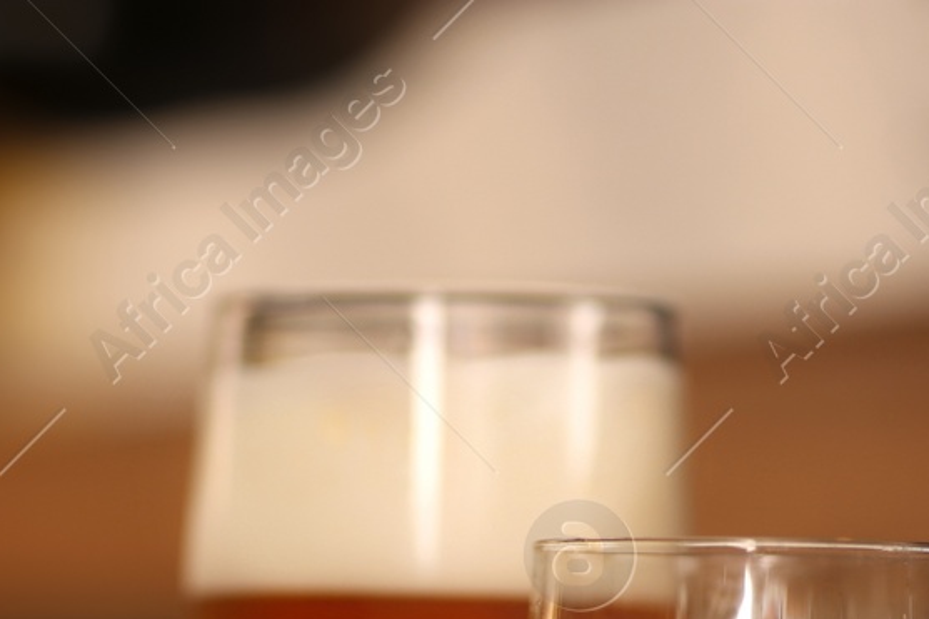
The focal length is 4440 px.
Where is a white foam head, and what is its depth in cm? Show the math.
Position in the image: (419, 468)
Endpoints: (194, 499), (681, 431)
Apparent size = sqrt((681 - 194)^2 + (499 - 431)^2) = 492 px
Actual size ≈ 8.1 cm
Distance = focal length * actual size / apparent size = 4440 * 8.1 / 492 = 73.1 cm
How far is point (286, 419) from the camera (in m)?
0.738
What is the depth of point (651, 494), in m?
0.744
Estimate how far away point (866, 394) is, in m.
0.934
